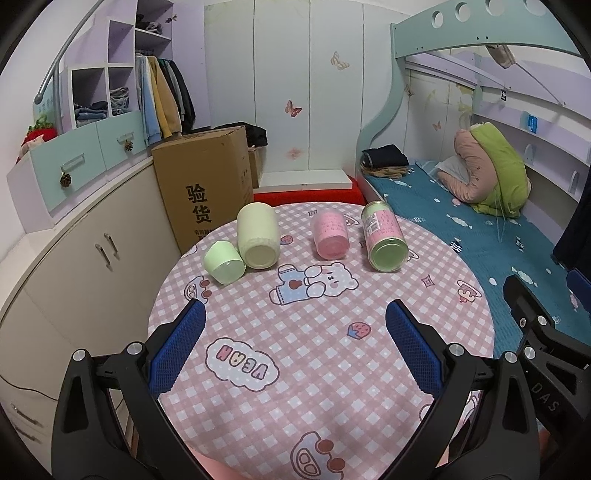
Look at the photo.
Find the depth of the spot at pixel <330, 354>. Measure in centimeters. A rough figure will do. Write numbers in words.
Twenty-five centimetres
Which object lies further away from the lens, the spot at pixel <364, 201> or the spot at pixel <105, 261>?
The spot at pixel <364, 201>
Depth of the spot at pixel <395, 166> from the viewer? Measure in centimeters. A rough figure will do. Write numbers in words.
One hundred forty-six centimetres
